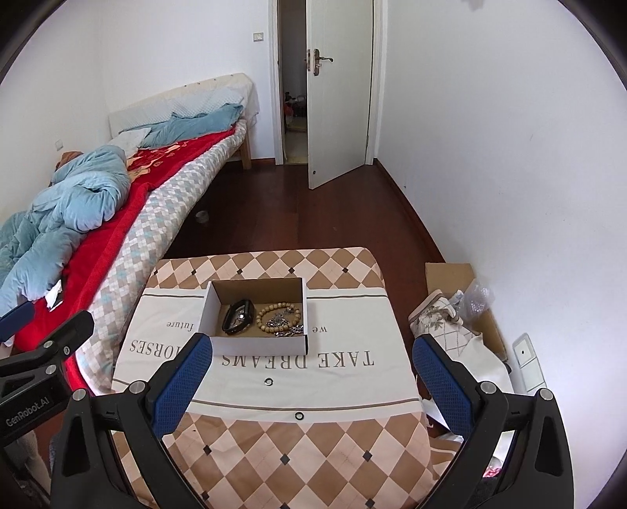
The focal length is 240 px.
**Question:** How do the cloth-covered table at (274,442) and the open cardboard box at (254,347) compare, which is closer to the camera? Use a full sentence.
**Answer:** Between the cloth-covered table at (274,442) and the open cardboard box at (254,347), the one closer to the camera is the cloth-covered table.

**Question:** I'd like the distance from the camera to the surface at (263,190). Use a full sentence.
**Answer:** The photo places the surface at (263,190) at a depth of 181 cm.

**Question:** The surface at (289,447) — depth? Use a full sentence.
**Answer:** In this image, the depth of the surface at (289,447) is roughly 29 cm.

**Question:** Work out which of the surface at (293,200) and the surface at (296,138) is closer to the camera. Use a full sentence.
**Answer:** Of the surface at (293,200) and the surface at (296,138), the camera is closer to the surface at (293,200).

